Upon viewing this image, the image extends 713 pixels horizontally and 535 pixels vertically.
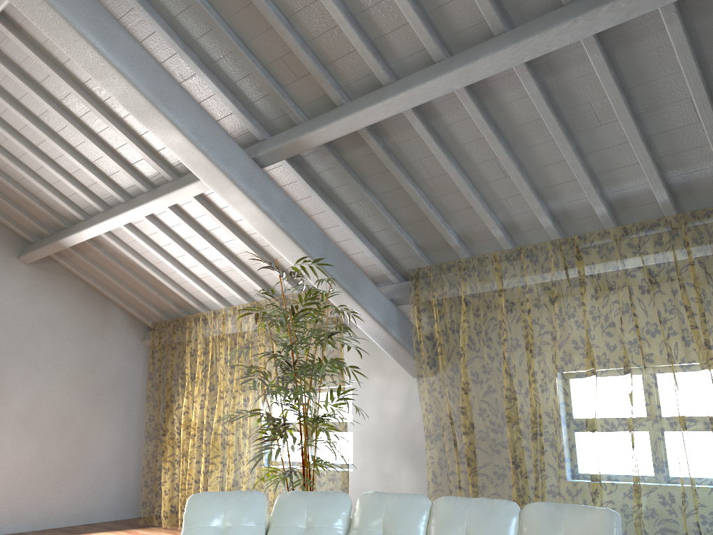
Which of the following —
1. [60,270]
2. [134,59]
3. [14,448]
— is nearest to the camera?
[134,59]

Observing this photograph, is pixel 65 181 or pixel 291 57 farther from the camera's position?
pixel 65 181

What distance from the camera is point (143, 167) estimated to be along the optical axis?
19.4 feet

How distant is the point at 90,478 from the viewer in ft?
26.1

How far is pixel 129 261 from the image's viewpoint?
752 centimetres

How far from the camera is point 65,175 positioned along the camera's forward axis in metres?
6.34

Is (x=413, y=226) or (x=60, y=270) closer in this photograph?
(x=413, y=226)

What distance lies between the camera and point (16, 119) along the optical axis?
5.87 metres

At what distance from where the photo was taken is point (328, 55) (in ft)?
14.0

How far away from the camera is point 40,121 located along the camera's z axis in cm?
579

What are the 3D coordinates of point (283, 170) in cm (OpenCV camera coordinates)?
(-64, -84, 537)

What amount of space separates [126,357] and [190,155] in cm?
493

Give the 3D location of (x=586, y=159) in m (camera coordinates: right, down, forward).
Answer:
(1.62, -0.76, 4.36)

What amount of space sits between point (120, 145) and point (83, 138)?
34cm

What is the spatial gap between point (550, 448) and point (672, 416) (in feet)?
6.81

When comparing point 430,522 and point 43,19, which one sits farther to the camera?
point 43,19

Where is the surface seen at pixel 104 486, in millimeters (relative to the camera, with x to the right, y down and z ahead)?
(-3301, 2871, 8097)

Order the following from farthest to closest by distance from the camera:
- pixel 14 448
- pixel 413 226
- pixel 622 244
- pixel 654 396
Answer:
pixel 622 244, pixel 654 396, pixel 14 448, pixel 413 226

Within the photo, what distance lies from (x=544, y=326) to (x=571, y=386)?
3.98ft

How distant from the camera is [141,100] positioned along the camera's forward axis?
431 centimetres

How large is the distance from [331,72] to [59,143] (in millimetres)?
3071

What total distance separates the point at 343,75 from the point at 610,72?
69.1 inches

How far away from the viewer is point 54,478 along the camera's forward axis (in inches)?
301
